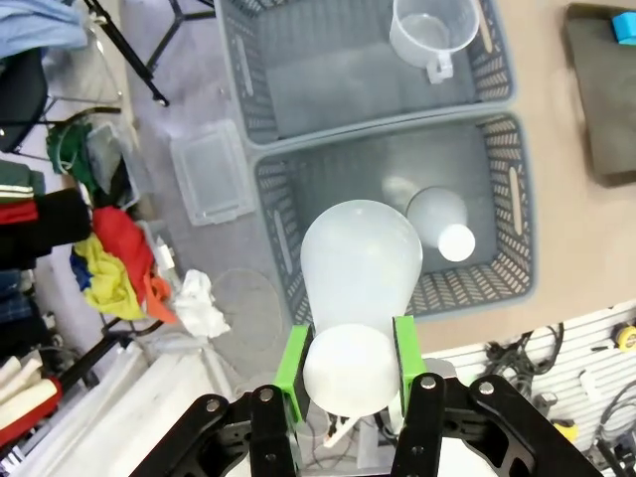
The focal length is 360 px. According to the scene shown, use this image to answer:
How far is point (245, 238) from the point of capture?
4.852ft

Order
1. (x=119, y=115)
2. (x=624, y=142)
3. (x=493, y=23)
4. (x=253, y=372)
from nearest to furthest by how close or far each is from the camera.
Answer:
(x=493, y=23) < (x=624, y=142) < (x=119, y=115) < (x=253, y=372)

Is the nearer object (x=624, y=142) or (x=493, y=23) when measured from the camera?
(x=493, y=23)

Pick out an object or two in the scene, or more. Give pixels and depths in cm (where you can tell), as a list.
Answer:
- grey baskets (477, 283): 44.3 cm
- spare beaker (432, 30)

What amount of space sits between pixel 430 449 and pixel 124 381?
1.80 metres

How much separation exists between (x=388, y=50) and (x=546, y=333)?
64.0 centimetres

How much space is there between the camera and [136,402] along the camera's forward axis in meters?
1.28

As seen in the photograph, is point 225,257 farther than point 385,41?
Yes

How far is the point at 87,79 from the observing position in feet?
4.56

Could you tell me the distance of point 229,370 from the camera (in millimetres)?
1682

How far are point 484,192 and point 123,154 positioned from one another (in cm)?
138.6

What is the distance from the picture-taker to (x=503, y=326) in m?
0.53

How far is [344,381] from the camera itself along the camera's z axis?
0.408 ft

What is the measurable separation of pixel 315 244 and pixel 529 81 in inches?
17.21

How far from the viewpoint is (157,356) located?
169.7cm

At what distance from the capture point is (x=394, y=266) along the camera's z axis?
0.19m

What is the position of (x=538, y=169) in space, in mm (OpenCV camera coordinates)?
(318, -110, 455)

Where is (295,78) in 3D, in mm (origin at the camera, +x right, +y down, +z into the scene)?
(-35, -231, 465)
